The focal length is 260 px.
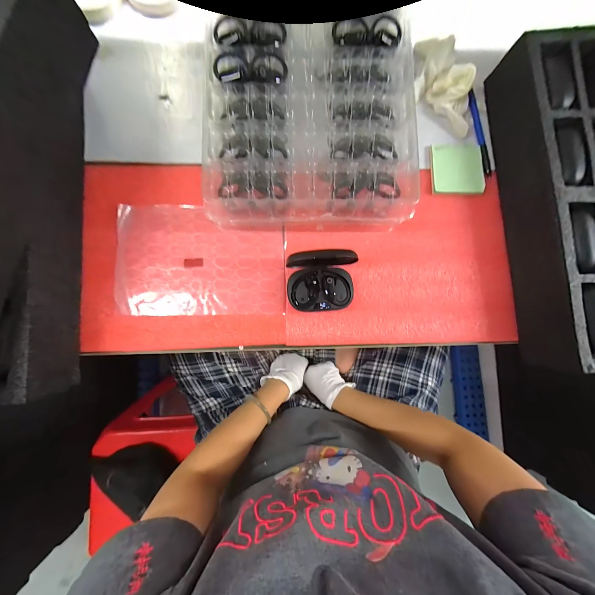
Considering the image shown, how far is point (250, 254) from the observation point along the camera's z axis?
36.4cm

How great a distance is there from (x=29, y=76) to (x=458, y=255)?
534 millimetres

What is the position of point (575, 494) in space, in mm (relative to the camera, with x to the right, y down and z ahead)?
(826, 586, 764)

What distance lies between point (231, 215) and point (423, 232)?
0.280m

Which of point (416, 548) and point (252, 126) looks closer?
point (416, 548)

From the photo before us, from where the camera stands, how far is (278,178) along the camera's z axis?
0.327 meters

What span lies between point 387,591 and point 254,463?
241 millimetres

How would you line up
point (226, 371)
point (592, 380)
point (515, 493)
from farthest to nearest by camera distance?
point (592, 380) > point (226, 371) > point (515, 493)

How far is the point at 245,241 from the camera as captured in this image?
0.365 meters

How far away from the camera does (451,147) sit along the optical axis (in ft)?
1.279

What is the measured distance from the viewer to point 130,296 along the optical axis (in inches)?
13.74

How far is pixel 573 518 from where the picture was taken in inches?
8.85

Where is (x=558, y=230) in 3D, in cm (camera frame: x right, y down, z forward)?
(32.3, -8.3, 31.7)

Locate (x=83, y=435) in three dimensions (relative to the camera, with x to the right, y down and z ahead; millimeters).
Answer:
(-574, 370, 687)

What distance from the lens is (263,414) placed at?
436 millimetres

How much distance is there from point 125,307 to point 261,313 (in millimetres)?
183

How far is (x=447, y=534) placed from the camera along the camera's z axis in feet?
0.684

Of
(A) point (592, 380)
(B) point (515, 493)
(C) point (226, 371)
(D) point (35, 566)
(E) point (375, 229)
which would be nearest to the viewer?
(B) point (515, 493)

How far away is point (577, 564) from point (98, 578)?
0.364 metres

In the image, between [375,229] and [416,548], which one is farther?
[375,229]

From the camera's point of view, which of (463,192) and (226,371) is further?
(226,371)

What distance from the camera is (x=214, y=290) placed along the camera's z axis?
14.16 inches

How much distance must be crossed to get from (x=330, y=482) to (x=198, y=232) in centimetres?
35.6
